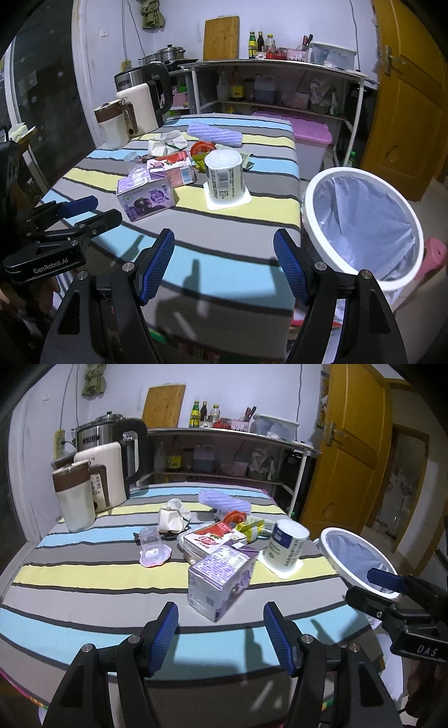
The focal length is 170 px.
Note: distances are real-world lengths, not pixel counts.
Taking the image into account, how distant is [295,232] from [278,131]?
11.93 inches

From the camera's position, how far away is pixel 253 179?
0.270 m

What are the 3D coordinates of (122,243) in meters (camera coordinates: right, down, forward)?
(-0.131, 0.071, 0.189)

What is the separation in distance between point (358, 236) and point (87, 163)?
0.716 m

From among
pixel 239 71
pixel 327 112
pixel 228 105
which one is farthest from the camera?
pixel 228 105

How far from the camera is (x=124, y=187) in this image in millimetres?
193

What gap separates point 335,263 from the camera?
0.141 metres

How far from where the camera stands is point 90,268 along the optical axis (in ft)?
0.510

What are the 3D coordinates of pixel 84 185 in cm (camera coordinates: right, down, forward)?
(-31.4, -0.7, 30.0)

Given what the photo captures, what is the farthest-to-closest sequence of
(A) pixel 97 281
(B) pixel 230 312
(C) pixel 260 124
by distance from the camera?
(C) pixel 260 124, (B) pixel 230 312, (A) pixel 97 281

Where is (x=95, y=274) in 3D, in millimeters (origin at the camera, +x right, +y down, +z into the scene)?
(-157, 106, 150)

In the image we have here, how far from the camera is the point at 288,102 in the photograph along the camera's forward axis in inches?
40.85

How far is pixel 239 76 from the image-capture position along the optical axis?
109.8 cm

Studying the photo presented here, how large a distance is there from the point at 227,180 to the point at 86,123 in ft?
5.112

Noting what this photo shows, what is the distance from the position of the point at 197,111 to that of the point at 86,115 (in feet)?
3.147

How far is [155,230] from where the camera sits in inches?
8.08

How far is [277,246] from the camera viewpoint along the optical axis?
0.355 feet

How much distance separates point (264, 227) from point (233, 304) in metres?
0.097

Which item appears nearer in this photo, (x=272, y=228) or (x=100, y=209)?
(x=272, y=228)

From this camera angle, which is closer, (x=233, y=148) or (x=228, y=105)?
(x=233, y=148)

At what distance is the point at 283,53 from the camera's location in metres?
0.852

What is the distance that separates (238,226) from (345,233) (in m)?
0.272

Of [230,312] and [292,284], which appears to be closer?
[292,284]
